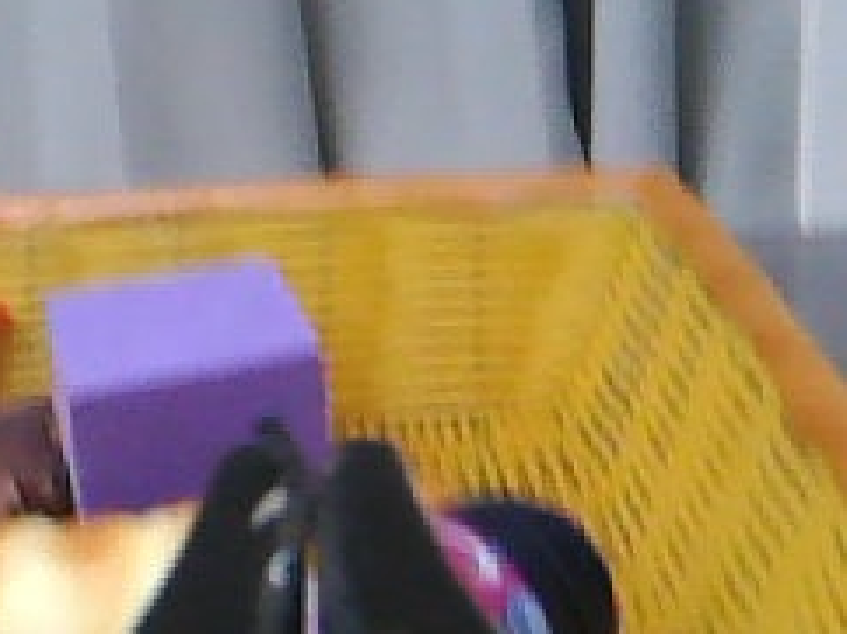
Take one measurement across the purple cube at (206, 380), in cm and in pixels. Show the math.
Physical size ≈ 6.0 cm
Opposite edges: (56, 407), (321, 361)
Size in the image = √((321 − 56)² + (407 − 361)²) = 269 px
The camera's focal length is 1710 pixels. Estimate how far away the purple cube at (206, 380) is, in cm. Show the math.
Depth = focal length × physical size / size in the image = 1710 × 6.0 / 269 = 38.1 cm
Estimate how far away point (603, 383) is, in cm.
45.2
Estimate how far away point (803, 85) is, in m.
0.67
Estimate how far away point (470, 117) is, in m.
0.68
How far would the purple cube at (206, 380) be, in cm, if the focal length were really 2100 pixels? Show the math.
Depth = focal length × physical size / size in the image = 2100 × 6.0 / 269 = 46.8 cm
